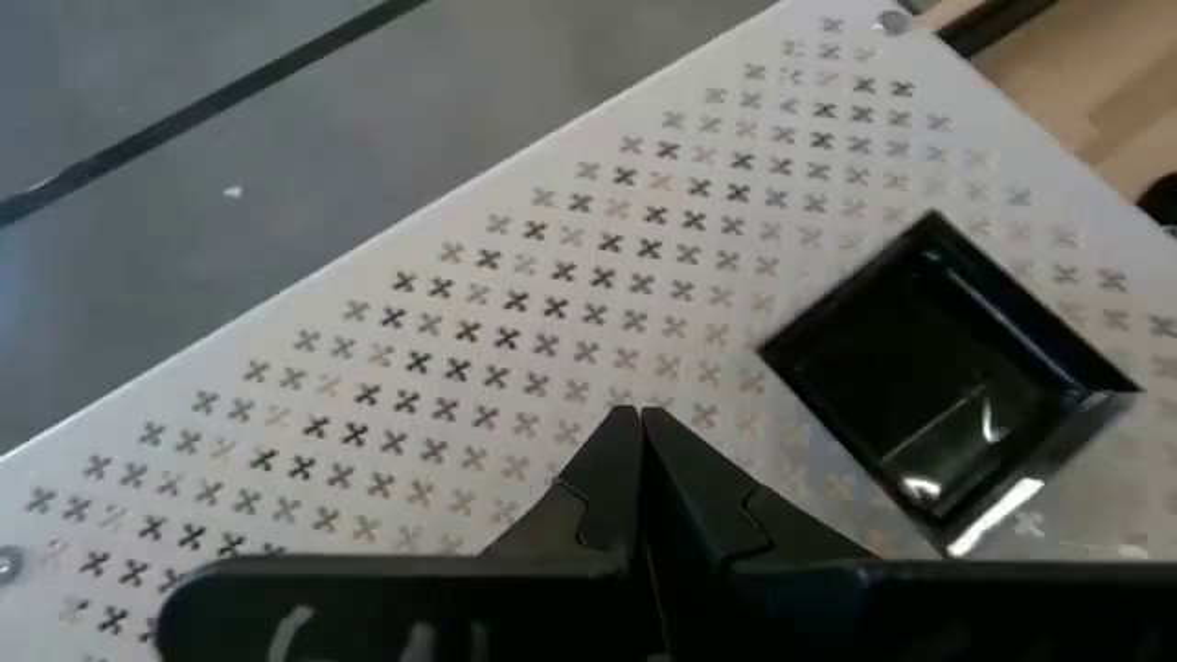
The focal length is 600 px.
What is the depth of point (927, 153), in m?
0.174
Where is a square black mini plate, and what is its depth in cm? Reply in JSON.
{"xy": [948, 376], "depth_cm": 14.8}
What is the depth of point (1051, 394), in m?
0.145
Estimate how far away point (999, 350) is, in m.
0.150
